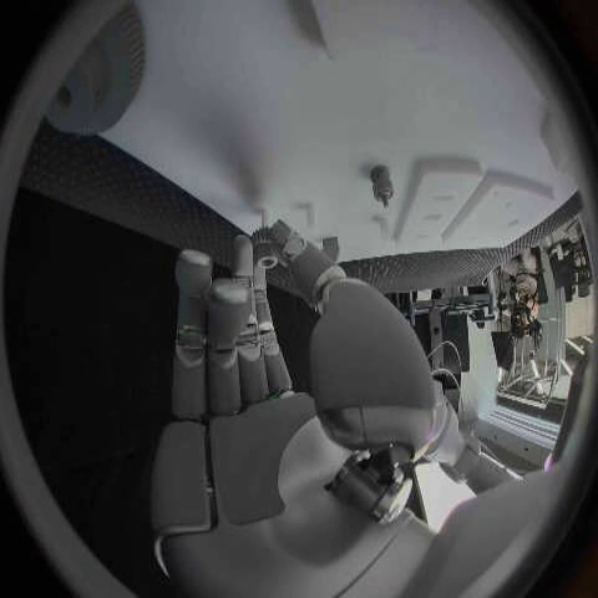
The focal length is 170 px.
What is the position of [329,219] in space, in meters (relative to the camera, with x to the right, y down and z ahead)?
(0.034, -0.061, 0.154)

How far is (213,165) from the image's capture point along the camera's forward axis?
0.288 feet

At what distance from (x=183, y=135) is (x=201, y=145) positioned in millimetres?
12

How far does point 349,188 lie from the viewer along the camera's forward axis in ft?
0.37

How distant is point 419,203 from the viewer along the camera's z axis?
10.5 centimetres

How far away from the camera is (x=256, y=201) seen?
12.6 cm

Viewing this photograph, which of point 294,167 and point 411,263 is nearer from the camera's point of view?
point 294,167

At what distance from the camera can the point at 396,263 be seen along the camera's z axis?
271 mm

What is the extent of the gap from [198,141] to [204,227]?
100 millimetres

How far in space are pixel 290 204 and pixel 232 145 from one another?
66 mm

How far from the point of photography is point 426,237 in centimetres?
15.4

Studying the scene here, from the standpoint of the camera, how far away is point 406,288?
0.47 meters

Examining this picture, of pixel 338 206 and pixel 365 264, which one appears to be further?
pixel 365 264

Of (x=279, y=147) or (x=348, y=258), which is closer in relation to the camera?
(x=279, y=147)

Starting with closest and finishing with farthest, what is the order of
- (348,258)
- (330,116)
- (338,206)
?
(330,116)
(338,206)
(348,258)

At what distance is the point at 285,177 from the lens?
0.10 meters

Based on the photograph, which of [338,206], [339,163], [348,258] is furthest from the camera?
[348,258]

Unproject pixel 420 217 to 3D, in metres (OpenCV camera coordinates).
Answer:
(0.116, -0.060, 0.122)

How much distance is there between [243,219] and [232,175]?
53 mm

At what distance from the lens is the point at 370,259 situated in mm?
257

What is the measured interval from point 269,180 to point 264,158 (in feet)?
0.06

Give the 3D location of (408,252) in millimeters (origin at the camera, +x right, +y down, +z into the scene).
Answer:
(170, -56, 214)

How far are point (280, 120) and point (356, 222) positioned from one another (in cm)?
11.4
